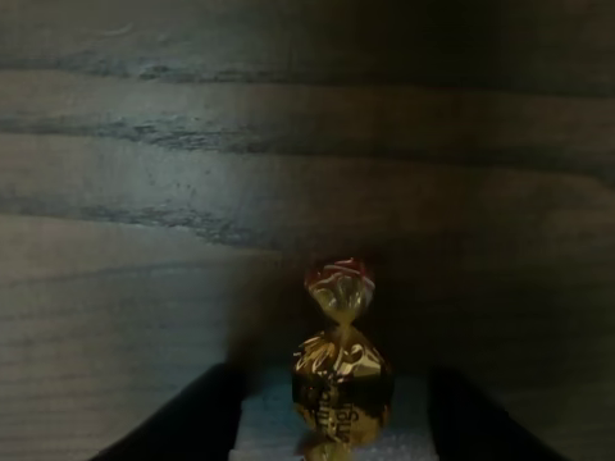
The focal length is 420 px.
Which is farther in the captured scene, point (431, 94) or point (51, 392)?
point (51, 392)

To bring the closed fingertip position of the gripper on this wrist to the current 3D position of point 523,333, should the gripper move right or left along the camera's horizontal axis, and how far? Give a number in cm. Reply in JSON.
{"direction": "right", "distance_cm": 4.0}

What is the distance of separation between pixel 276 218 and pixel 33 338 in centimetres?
6.4

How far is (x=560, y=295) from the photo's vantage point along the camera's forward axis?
0.09 meters

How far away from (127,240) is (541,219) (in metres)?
0.09

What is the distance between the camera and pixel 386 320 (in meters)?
0.09

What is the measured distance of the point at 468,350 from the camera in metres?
0.09

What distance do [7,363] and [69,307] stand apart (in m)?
0.02

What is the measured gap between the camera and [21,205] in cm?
9.5

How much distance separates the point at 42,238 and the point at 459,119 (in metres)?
0.09

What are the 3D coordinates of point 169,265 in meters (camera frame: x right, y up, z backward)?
(-0.030, -0.008, -0.096)

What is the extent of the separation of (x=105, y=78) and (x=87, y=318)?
2.09 inches

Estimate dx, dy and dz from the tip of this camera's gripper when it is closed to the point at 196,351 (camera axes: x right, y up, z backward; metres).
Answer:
(-0.034, 0.003, -0.001)

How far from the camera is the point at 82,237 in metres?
0.10

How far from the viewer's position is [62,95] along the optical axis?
8.6 cm

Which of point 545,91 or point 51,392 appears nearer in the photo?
point 545,91

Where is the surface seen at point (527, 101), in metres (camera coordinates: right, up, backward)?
(0.044, 0.026, -0.081)

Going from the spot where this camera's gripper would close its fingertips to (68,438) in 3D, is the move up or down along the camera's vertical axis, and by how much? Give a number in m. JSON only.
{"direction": "down", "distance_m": 0.020}

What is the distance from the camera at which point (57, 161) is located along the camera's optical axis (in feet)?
0.30

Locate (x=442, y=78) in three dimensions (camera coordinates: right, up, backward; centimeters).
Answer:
(2.7, 3.0, -8.1)

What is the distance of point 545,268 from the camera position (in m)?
0.09

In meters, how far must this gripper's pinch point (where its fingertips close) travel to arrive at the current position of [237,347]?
0.03

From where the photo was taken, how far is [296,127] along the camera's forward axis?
0.09 m
